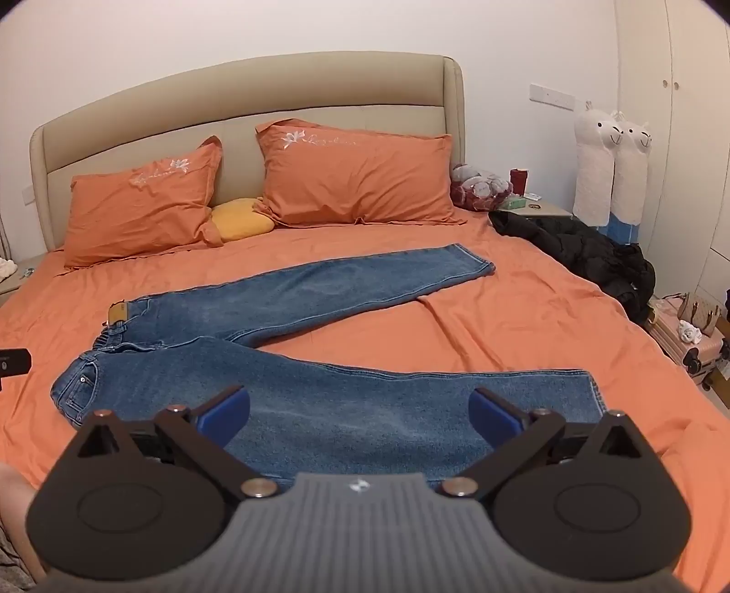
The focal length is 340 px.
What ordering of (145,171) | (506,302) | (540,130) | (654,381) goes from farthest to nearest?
(540,130)
(145,171)
(506,302)
(654,381)

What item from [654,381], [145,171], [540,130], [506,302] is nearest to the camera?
[654,381]

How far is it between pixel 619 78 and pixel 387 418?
2310 millimetres

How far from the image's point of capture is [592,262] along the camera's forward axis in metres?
1.005

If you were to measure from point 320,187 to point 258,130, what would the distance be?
36.0 centimetres

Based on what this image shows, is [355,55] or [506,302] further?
[355,55]

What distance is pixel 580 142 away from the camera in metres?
1.181

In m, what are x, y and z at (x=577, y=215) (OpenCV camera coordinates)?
(0.993, -0.438, 1.349)

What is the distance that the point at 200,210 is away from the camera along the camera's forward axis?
3.209 ft

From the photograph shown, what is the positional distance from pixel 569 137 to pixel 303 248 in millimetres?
1608

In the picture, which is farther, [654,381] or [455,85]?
[455,85]

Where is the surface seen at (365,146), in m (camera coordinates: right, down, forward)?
(-0.012, -0.545, 1.048)

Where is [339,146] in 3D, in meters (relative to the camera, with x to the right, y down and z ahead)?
(-0.099, -0.536, 1.031)

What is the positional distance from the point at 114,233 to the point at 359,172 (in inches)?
33.74

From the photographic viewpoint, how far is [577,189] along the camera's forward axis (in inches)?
51.34

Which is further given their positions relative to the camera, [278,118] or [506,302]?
[278,118]

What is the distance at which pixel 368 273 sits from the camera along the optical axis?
0.786 m

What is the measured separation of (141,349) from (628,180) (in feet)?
6.382

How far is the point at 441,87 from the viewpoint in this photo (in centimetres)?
116.3

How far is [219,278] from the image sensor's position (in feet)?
2.619

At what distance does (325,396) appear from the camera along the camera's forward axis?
50.7 cm

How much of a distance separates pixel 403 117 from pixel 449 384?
1119 mm

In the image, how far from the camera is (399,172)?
1.051 meters
